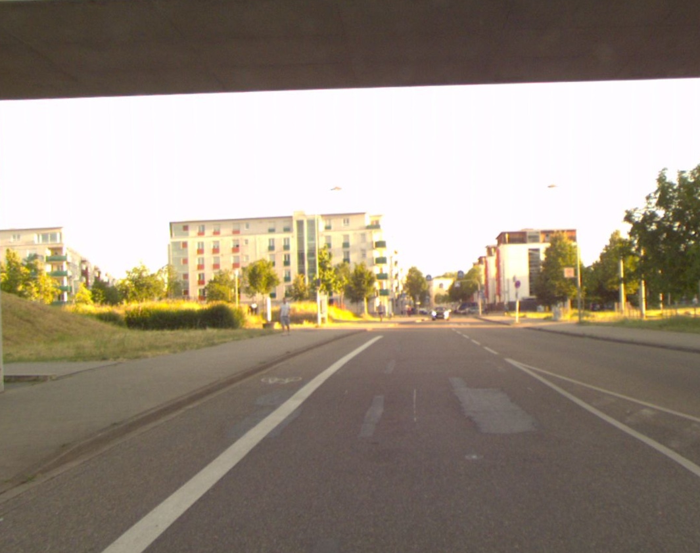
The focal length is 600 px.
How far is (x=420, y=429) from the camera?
7.70m

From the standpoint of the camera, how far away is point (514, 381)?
11.6m

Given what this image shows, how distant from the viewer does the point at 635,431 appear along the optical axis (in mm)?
6929

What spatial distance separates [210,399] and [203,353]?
28.9 feet

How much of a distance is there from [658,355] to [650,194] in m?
13.0

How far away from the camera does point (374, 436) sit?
7371 millimetres

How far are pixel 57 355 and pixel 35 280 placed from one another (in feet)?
52.5

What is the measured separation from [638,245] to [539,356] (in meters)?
13.8

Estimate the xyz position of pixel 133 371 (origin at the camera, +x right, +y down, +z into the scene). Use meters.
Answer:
(-4.78, 2.20, 14.19)

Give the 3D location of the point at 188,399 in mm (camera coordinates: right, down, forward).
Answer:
(-2518, 2025, 10021)

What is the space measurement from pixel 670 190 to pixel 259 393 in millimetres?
25592

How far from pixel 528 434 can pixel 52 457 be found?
5.30 metres

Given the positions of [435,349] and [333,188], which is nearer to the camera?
[435,349]

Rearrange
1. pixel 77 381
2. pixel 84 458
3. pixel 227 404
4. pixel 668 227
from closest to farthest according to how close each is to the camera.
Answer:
pixel 84 458, pixel 227 404, pixel 77 381, pixel 668 227

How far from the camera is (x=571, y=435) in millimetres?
6911

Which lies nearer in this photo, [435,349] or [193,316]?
[435,349]

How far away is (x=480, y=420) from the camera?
8.08 metres

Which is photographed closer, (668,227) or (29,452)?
(29,452)

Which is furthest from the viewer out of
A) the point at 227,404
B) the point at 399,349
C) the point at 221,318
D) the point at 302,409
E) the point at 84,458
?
the point at 221,318

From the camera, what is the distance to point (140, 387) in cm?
1165

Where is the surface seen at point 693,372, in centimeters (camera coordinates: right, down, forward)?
(767, 211, 1233)

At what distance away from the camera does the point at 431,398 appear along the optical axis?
9.93 m

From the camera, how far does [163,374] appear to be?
44.6 ft
